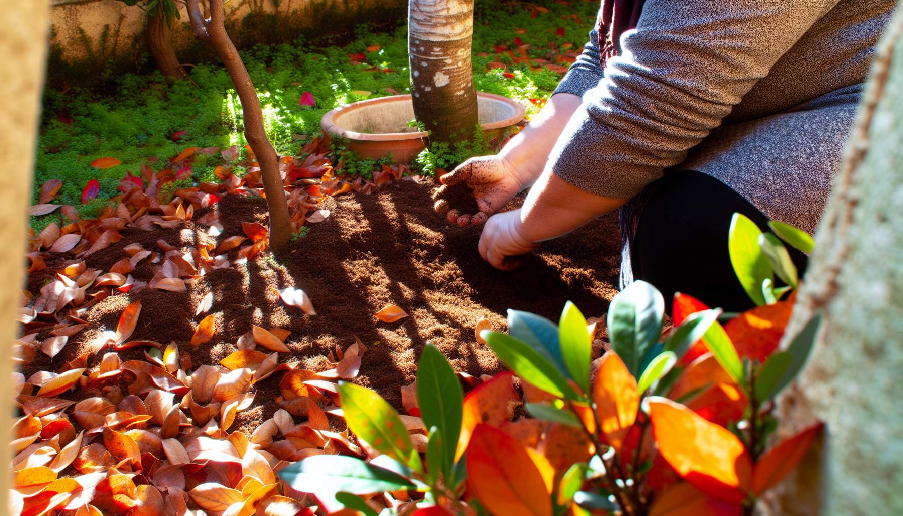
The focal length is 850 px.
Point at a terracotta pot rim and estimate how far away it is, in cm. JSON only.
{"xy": [412, 135], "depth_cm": 170.9}
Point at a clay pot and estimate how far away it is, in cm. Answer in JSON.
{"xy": [398, 115], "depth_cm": 196.2}
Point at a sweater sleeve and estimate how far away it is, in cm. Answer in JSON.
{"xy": [583, 69], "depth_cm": 140.2}
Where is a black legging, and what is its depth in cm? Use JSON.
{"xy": [694, 240], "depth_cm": 104.2}
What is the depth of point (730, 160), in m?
1.035
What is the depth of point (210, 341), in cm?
119.9
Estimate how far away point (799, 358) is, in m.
0.499
